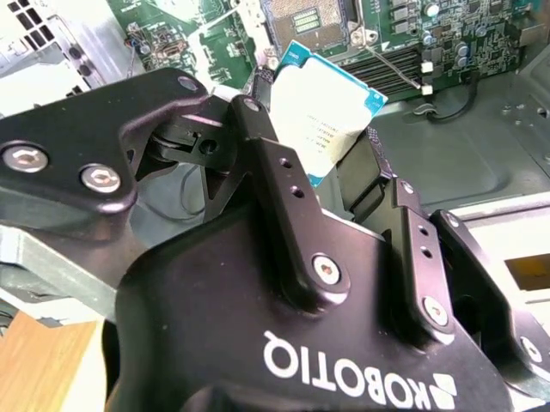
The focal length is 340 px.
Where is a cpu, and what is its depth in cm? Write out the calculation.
Position in the image: (332, 104)
Opposite edges: (271, 91), (353, 143)
Size in the image = √((353 - 271)² + (143 - 91)²) = 97 px
True size ≈ 3.9 cm
Distance from the camera = focal length · true size / size in the image = 340 · 3.9 / 97 = 13.7 cm
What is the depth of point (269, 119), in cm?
10.0
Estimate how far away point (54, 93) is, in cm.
22.7
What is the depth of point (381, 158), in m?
0.127
